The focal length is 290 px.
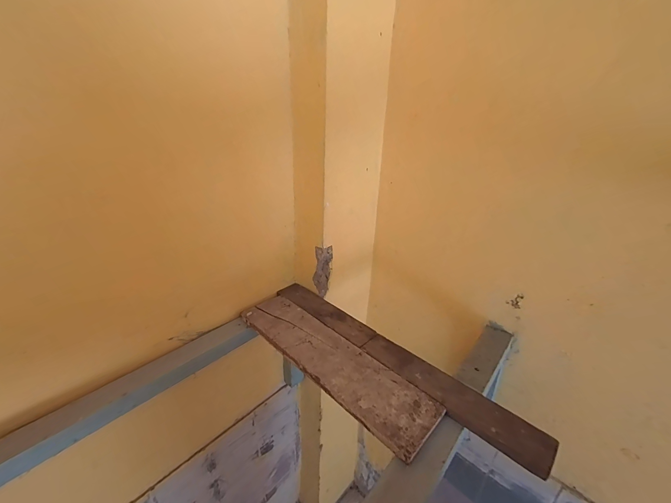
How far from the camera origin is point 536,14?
1.579 ft

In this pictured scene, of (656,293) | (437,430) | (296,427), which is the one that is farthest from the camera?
(296,427)

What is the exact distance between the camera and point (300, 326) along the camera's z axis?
26.64 inches

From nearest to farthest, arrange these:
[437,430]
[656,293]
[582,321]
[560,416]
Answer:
[437,430]
[656,293]
[582,321]
[560,416]

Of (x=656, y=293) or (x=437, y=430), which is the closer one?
(x=437, y=430)

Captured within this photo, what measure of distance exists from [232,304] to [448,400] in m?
0.52

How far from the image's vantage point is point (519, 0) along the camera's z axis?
19.37 inches

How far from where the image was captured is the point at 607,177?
21.19 inches

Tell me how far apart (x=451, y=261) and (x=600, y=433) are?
49.2 cm

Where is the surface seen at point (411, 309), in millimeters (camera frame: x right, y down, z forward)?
(233, 179, 887)

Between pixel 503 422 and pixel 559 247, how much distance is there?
37.5 cm

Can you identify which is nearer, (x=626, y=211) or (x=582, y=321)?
(x=626, y=211)

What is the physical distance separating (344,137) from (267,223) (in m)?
0.30

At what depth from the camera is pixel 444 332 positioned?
2.729 feet

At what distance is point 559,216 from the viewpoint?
0.60 m

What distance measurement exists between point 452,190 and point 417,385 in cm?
47.1

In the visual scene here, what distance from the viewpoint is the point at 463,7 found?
55.9 cm

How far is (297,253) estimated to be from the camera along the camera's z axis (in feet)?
2.68

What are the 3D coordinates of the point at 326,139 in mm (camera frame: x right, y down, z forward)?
(-22, -258, 666)

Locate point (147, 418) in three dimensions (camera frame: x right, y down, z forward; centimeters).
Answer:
(-42.8, 38.0, 66.2)

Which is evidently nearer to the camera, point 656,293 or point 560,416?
point 656,293

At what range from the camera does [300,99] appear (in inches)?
26.31

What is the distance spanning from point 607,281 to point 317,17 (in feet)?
2.57
